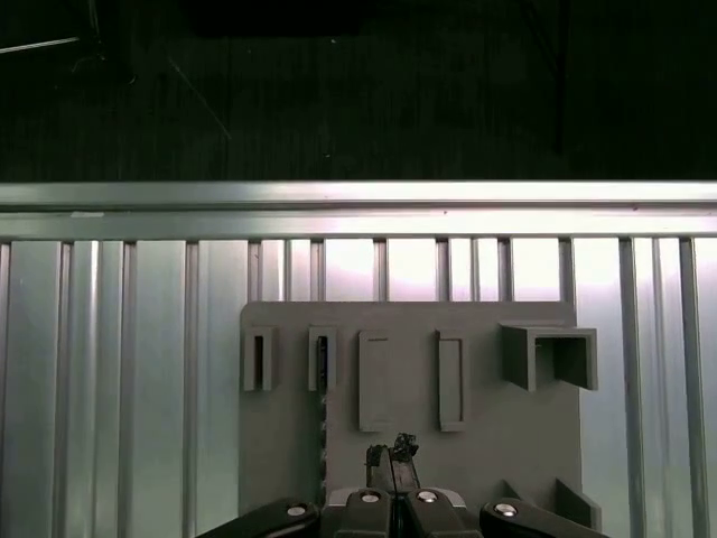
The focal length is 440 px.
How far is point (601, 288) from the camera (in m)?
0.282
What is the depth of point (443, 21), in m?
1.155
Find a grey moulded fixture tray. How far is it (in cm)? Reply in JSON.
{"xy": [482, 380], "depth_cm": 27.0}
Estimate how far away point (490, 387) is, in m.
0.270
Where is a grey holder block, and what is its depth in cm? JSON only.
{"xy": [568, 348], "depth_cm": 25.4}
